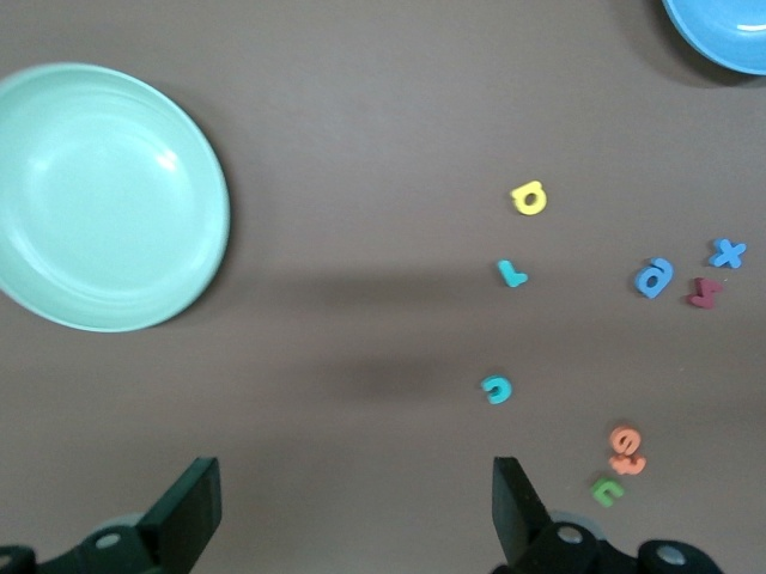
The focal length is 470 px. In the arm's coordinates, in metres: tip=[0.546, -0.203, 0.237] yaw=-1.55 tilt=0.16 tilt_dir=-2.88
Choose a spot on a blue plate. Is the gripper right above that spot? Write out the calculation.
Blue plate: at (718, 25)
Going straight down, the gripper lands at: (363, 297)
Gap right in the image ≈ 0.281 m
Gap up in the image ≈ 0.209 m
Image right, in the arm's axes = (cos(yaw), sin(yaw)) = (cos(-1.55), sin(-1.55)) = (0.021, -1.000)
Image up, in the arm's axes = (-sin(yaw), cos(yaw)) = (1.000, 0.021)
Move = gap right · image right + gap up · image up = 0.281 · (0.021, -1.000) + 0.209 · (1.000, 0.021) = (0.215, -0.277) m
Goal = tip + move = (0.546, -0.203) + (0.215, -0.277) = (0.761, -0.480) m
Distance to move = √(0.215² + (-0.277)²) = 0.351 m
Lined up (within 0.02 m)? 0.351 ≥ 0.02, so no
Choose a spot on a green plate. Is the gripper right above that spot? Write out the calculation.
Green plate: at (101, 199)
Going straight down, the gripper lands at: (363, 297)
Gap right in the image ≈ -0.205 m
Gap up in the image ≈ 0.087 m
Image right, in the arm's axes = (cos(yaw), sin(yaw)) = (cos(-1.55), sin(-1.55)) = (0.021, -1.000)
Image up, in the arm's axes = (-sin(yaw), cos(yaw)) = (1.000, 0.021)
Move = gap right · image right + gap up · image up = -0.205 · (0.021, -1.000) + 0.087 · (1.000, 0.021) = (0.083, 0.207) m
Goal = tip + move = (0.546, -0.203) + (0.083, 0.207) = (0.629, 0.004) m
Distance to move = √(0.083² + 0.207²) = 0.223 m
Lined up (within 0.02 m)? 0.223 ≥ 0.02, so no
